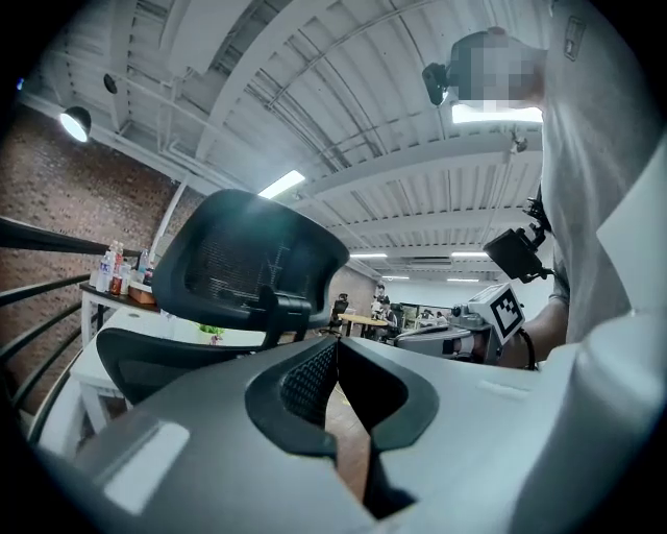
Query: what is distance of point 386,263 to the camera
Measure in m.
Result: Roughly 4.88 m from the viewpoint.
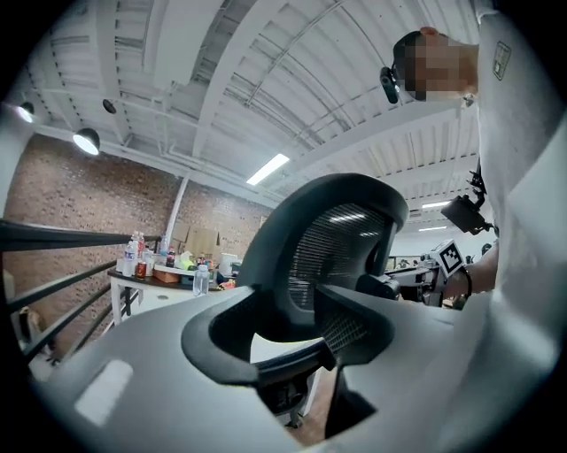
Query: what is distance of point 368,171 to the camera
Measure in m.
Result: Roughly 2.61 m from the viewpoint.
